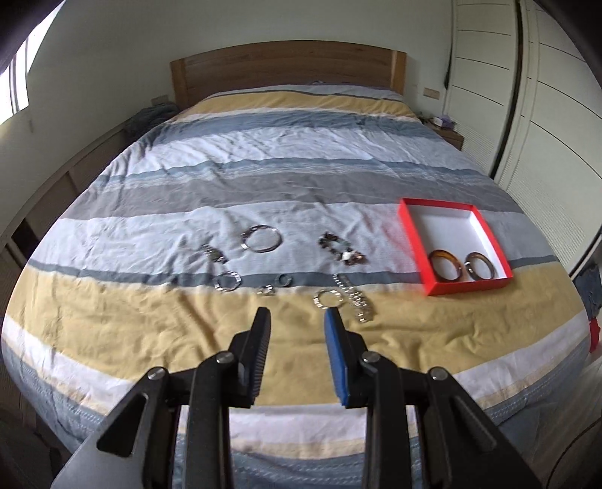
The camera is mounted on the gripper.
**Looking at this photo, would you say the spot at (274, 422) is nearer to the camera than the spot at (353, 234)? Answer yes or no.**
Yes.

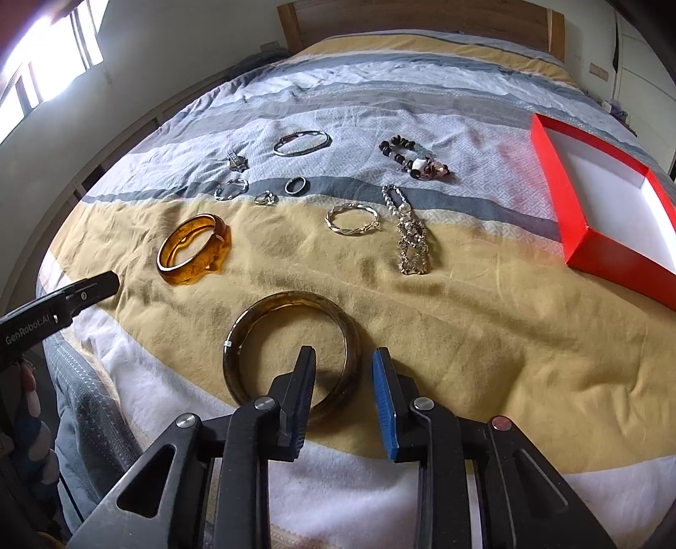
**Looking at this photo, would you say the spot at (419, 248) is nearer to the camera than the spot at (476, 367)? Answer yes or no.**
No.

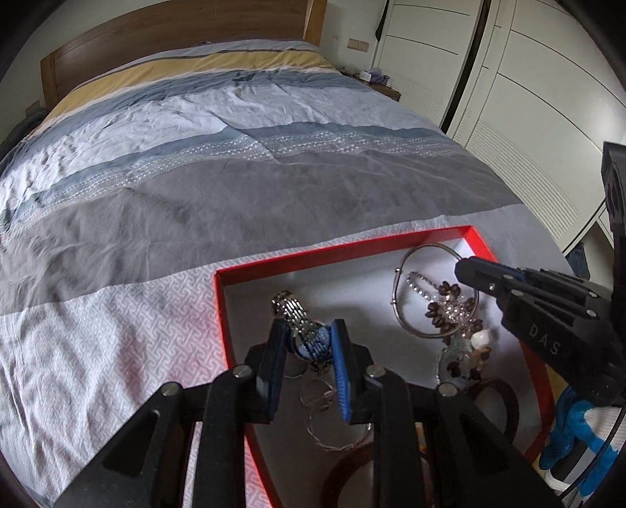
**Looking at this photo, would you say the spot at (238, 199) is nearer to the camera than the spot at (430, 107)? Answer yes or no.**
Yes.

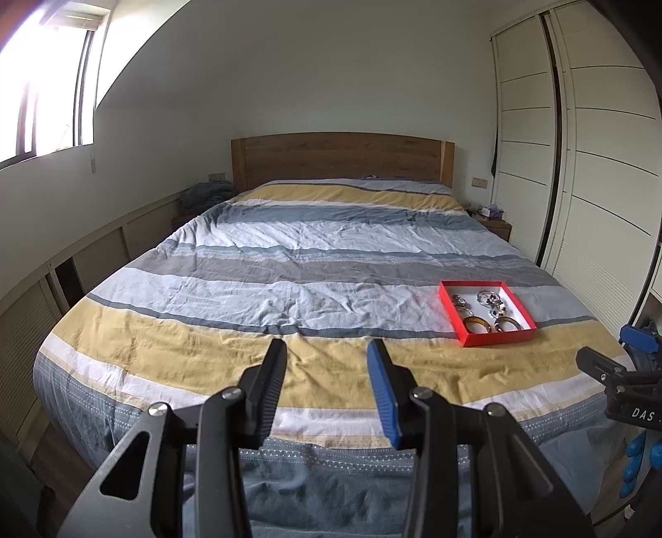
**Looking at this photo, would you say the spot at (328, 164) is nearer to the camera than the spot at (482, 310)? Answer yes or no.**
No.

